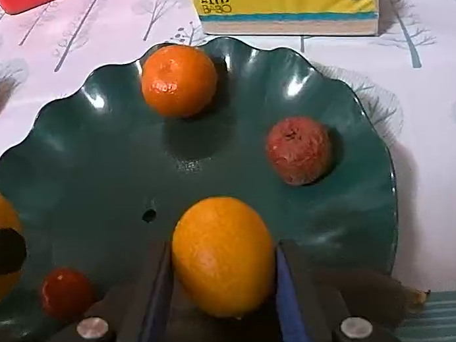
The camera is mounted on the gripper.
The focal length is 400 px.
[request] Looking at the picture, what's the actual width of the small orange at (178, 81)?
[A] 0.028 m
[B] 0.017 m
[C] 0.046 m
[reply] C
